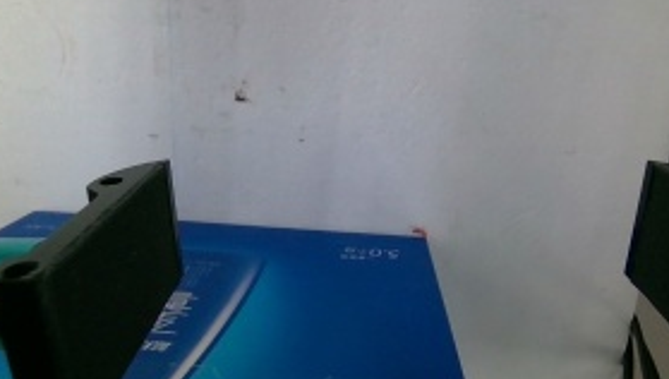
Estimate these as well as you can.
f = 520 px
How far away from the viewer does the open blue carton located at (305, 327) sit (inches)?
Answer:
That's 8.9 inches.
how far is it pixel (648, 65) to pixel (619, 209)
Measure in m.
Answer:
0.088 metres
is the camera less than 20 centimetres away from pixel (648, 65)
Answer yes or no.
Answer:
no
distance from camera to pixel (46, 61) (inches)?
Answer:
Close to 11.9 inches.
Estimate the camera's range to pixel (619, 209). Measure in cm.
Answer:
It's roughly 31.6 centimetres from the lens.
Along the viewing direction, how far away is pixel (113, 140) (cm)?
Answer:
Roughly 31.6 centimetres from the viewpoint.
